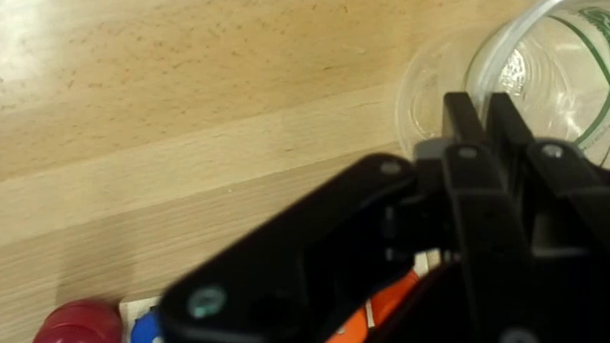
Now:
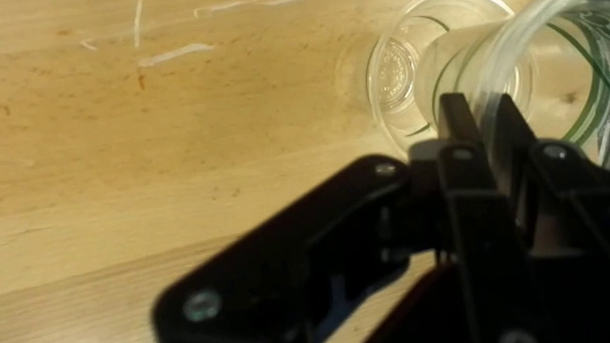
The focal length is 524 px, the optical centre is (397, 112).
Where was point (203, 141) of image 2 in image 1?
[486, 29]
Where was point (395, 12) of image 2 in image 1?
out of view
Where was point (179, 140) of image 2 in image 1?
[467, 29]
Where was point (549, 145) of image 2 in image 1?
on the gripper
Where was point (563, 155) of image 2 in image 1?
on the gripper
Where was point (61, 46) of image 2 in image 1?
out of view
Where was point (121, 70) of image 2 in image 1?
out of view
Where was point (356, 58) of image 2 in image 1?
out of view
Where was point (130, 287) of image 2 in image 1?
hidden
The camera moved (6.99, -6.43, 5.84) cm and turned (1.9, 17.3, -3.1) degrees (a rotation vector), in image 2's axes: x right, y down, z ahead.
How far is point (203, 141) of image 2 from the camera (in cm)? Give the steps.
In image 1: (486, 29)
Lens distortion: small
Corrected for the turn = (486, 29) rotated by (-1.9, -17.3, 3.1) degrees = (330, 48)
Parallax in x = 330 - 203 = 127 px
Pixels from centre = 330 - 397 = -67 px
Depth = (focal length · move right - pixels from centre · move ahead) / parallax = (524 · 6.99 - (-67) · 5.84) / 127 = (3662.76 - (-391.28)) / 127 = 4054.04 / 127 = 31.9 cm
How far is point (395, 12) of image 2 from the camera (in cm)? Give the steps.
In image 1: out of view, so can't triangulate
Estimated depth ≈ 36.2 cm
